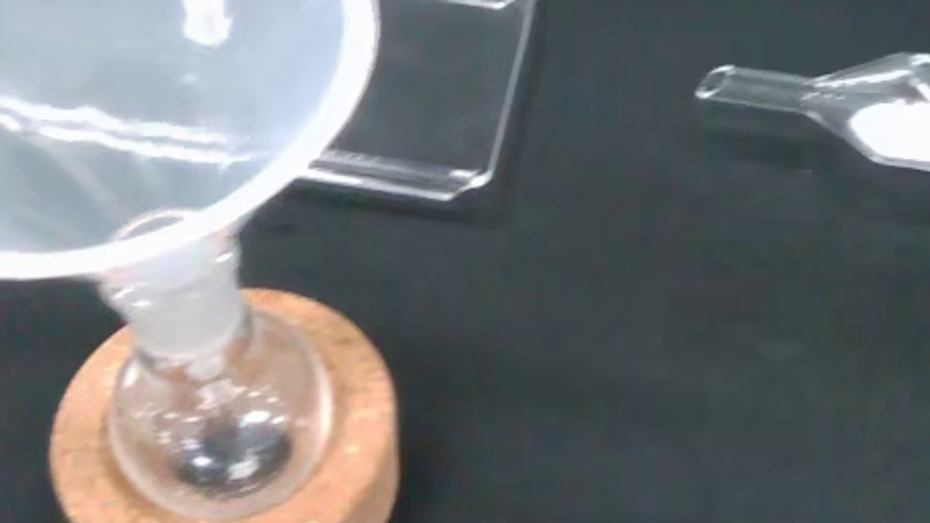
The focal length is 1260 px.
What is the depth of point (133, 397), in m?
0.285
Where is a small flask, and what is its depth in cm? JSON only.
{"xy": [220, 416], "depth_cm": 28.4}
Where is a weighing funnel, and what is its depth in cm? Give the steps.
Location: (920, 116)
Opposite edges: (863, 154), (876, 60)
Apparent size = sqrt((876 - 863)**2 + (154 - 60)**2) = 95 px
Physical size ~ 3.0 cm
Depth = focal length * physical size / apparent size = 1260 * 3.0 / 95 = 39.8 cm
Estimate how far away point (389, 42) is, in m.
0.430
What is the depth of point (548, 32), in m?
0.440
